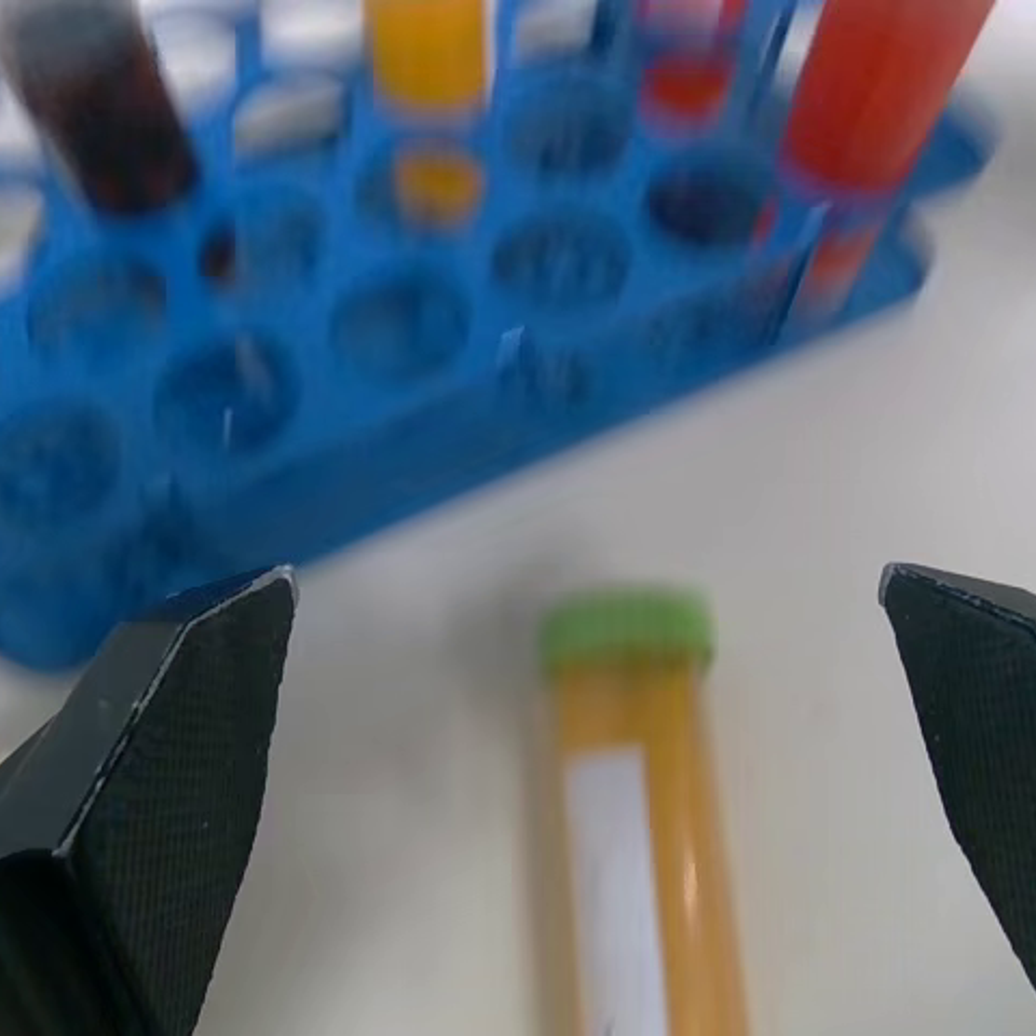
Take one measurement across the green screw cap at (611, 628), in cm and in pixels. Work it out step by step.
Physical size: about 3.1 cm
Edge pixels: (541, 633), (714, 623)
Size in the image = sqrt((714 - 541)^2 + (633 - 623)^2) = 173 px
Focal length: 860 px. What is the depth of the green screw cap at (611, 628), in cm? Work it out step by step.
Depth = focal length * physical size / size in the image = 860 * 3.1 / 173 = 15.4 cm
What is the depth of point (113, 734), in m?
0.06
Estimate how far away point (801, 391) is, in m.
0.21
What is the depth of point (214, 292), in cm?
17.4
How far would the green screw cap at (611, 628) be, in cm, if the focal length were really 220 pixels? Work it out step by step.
Depth = focal length * physical size / size in the image = 220 * 3.1 / 173 = 3.9 cm
